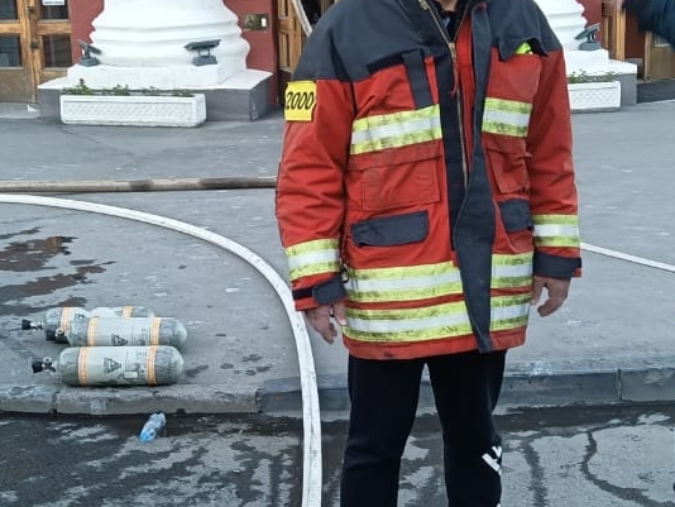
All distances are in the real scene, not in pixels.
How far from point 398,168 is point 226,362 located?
8.11ft

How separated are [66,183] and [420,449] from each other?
16.9 ft

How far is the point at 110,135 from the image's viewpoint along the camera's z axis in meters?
12.0

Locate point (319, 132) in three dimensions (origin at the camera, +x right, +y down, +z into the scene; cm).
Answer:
(-5, -30, 281)

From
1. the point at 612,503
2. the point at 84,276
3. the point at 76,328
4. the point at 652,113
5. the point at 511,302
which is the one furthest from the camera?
the point at 652,113

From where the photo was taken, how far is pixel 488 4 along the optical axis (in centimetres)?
293

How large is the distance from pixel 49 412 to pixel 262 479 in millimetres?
1141

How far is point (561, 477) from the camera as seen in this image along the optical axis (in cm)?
415

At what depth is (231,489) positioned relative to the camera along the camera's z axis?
408cm

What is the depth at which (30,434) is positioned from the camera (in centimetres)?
460

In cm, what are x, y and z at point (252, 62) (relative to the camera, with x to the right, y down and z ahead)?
(-102, -228, 1365)

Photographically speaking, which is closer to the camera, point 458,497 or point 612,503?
point 458,497

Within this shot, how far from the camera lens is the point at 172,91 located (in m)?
12.5

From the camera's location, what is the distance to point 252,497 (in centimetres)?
401

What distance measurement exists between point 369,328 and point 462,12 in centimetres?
84

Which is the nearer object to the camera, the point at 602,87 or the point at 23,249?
the point at 23,249

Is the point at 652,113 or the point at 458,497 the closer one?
the point at 458,497

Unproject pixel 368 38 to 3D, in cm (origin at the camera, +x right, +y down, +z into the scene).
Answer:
(8, -53, 281)

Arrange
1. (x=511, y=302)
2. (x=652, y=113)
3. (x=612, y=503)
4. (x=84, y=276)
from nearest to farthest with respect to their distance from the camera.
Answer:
(x=511, y=302) → (x=612, y=503) → (x=84, y=276) → (x=652, y=113)

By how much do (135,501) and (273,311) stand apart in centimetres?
199

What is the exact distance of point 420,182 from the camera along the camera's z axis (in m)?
2.87

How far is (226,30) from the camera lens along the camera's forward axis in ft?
43.2

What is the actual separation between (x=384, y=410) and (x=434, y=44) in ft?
3.14
